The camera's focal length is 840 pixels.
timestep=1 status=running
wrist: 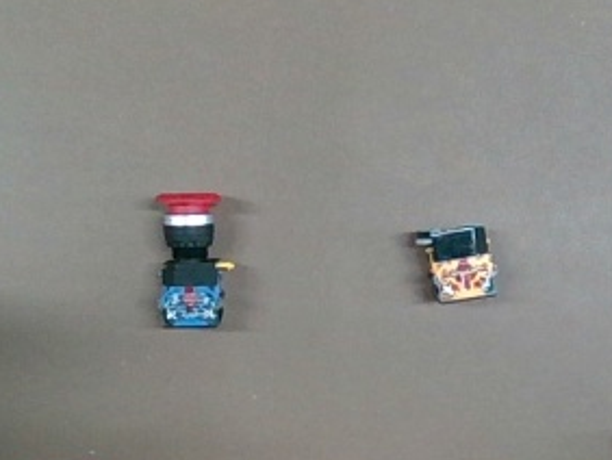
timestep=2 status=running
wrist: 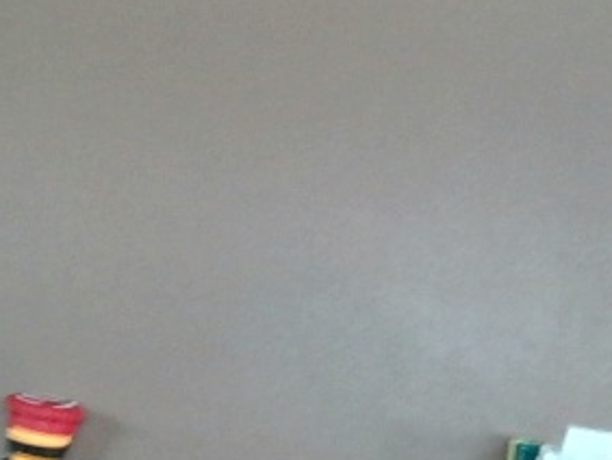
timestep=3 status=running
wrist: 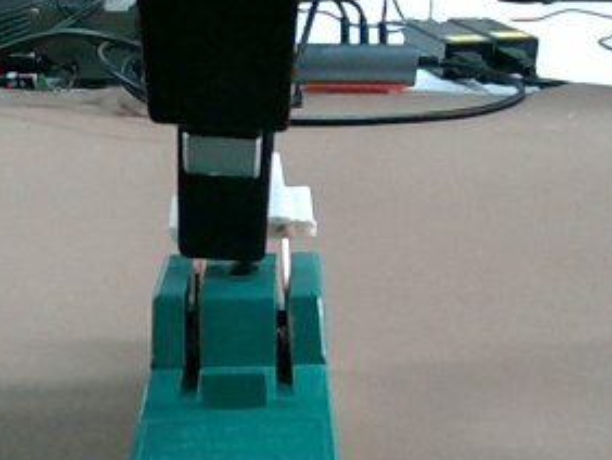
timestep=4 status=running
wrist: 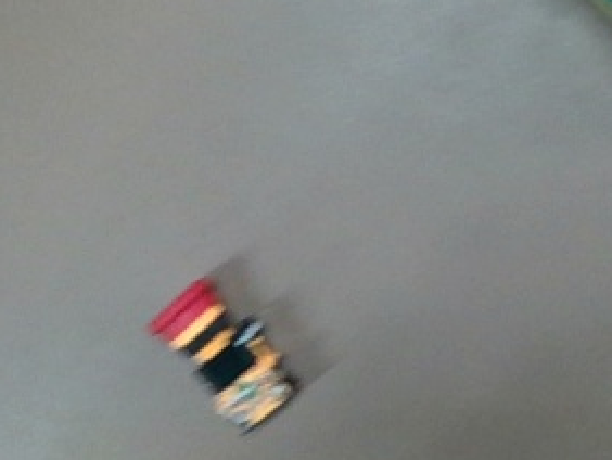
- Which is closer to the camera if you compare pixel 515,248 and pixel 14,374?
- Pixel 515,248
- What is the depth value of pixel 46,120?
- 17.2 inches
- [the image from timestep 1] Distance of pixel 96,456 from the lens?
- 19.9 inches
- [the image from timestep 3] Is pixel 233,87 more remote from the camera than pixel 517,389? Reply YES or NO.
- NO
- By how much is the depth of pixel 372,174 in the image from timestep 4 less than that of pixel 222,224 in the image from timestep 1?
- 3.8 inches
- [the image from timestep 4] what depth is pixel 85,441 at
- 18.1 inches
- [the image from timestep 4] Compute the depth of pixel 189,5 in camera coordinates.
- 16.3 inches
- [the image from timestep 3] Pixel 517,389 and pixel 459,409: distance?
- 0.9 inches
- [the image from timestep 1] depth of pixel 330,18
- 19.9 inches
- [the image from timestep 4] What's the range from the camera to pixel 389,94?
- 15.8 inches
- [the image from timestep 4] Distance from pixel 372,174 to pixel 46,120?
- 6.6 inches
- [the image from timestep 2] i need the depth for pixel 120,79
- 17.8 inches
